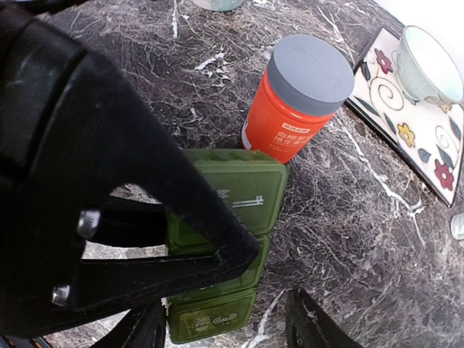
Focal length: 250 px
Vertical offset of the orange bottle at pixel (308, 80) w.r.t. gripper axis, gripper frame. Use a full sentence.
In the gripper frame, the vertical correction needed to align with the orange bottle is 0.080 meters up.
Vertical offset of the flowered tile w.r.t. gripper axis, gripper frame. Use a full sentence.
In the gripper frame, the vertical correction needed to align with the flowered tile is 0.031 meters up.
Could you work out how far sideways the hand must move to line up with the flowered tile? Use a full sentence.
The TCP must translate sideways to align with the flowered tile, by 0.263 meters to the right.
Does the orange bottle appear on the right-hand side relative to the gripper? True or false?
true
